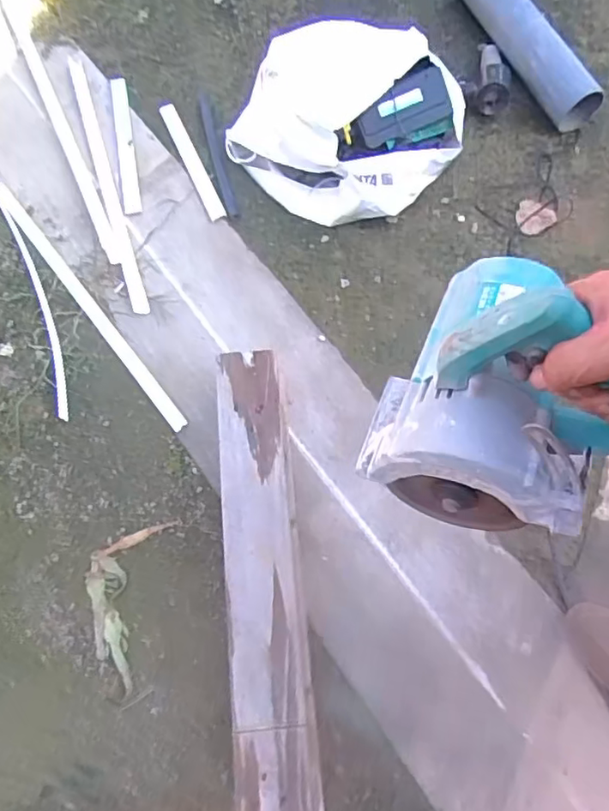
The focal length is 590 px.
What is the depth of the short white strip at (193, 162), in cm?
110.8
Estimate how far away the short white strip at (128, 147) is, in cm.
112.7
